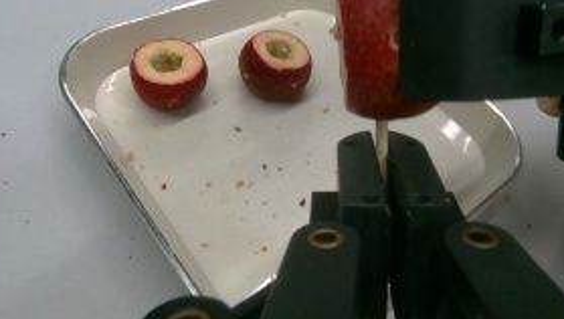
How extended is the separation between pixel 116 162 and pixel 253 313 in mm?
103

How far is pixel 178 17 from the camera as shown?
0.200m

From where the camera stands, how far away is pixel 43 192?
0.162 meters

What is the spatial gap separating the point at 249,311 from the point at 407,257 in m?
0.026

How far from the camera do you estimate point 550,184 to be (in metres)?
0.193

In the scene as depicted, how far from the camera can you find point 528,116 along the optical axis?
219 mm

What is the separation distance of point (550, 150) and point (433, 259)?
0.586ft

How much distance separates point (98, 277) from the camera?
5.78 inches

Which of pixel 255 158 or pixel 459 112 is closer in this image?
pixel 255 158

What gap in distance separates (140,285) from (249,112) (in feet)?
0.266

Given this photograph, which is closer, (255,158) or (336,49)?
(255,158)

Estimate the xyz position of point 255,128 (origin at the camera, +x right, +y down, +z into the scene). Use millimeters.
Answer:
(-11, -13, 186)

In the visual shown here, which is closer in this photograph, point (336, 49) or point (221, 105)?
point (221, 105)

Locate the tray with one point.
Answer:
(134, 204)

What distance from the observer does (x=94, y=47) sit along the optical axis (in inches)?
7.20

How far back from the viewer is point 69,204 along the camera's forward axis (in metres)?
0.160

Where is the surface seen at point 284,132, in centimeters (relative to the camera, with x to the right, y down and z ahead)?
(0.1, -1.2, 18.7)

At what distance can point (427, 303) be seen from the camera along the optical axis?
0.069 m
